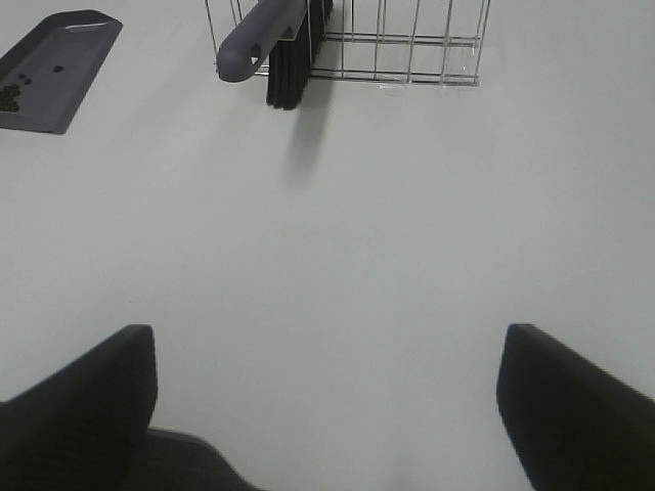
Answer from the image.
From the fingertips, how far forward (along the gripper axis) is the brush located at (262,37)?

~33.2 cm

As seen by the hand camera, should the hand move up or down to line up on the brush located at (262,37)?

Up

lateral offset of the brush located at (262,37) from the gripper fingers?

Left: 4.4 cm

